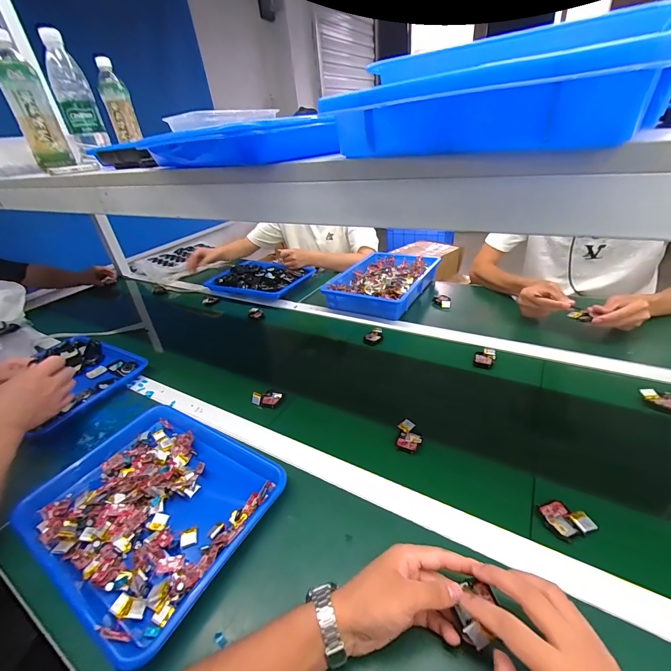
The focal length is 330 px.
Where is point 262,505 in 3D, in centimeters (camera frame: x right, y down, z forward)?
(-9.7, 22.4, 43.5)

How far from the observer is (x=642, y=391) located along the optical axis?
550 millimetres

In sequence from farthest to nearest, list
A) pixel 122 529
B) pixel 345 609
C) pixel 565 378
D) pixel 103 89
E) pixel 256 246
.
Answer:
pixel 256 246
pixel 103 89
pixel 565 378
pixel 122 529
pixel 345 609

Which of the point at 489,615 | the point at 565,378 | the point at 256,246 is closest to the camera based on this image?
the point at 489,615

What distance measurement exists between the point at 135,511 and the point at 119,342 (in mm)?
987

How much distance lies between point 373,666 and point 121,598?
288 mm

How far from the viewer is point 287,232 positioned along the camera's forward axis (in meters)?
1.30

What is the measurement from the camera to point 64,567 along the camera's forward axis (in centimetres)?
40.5

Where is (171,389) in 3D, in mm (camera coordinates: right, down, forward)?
(-341, 113, 685)

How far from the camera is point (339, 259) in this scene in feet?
3.75

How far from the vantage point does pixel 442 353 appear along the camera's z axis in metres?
0.71

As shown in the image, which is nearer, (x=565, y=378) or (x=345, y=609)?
(x=345, y=609)

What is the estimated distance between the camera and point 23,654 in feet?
1.52

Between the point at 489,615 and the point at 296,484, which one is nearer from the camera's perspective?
the point at 489,615

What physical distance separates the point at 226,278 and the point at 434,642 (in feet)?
3.34

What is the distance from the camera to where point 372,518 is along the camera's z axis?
42.7 centimetres

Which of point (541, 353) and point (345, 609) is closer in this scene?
point (345, 609)

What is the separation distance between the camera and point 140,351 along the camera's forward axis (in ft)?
4.54

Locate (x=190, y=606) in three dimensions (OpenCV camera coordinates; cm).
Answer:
(-15.5, 28.9, 35.2)

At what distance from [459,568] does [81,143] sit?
0.92 m

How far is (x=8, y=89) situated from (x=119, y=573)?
0.77 meters

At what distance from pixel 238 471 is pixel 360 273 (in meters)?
0.69

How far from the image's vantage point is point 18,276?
1.25m
